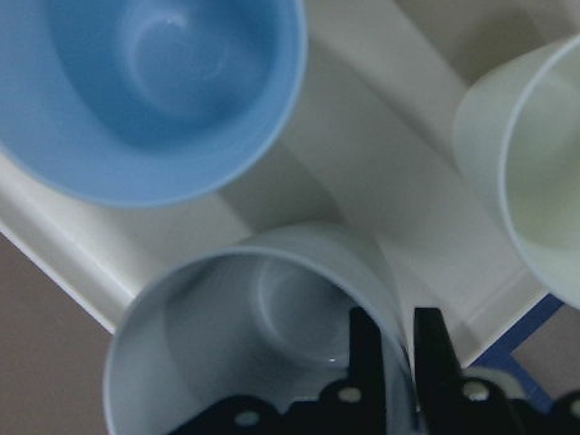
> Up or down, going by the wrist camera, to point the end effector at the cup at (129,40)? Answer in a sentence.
For the fingers to point right at the cup at (129,40), the wrist-cam view says move up.
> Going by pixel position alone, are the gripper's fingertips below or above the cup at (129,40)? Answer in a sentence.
The gripper's fingertips appear below the cup at (129,40) in the shot.
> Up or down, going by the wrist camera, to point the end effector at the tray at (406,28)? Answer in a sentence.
For the fingers to point right at the tray, the wrist-cam view says move up.
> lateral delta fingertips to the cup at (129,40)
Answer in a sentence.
The left-right offset of the cup at (129,40) with respect to the end effector is 0.087 m to the left.
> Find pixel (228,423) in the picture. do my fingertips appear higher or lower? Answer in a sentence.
In the picture, the fingertips appear higher than pixel (228,423).
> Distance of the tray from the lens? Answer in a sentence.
The estimated depth of the tray from the camera is 0.215 m.
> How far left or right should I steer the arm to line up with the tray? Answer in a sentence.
The horizontal offset in the image from the tool tip to the tray is 0.008 m to the right.
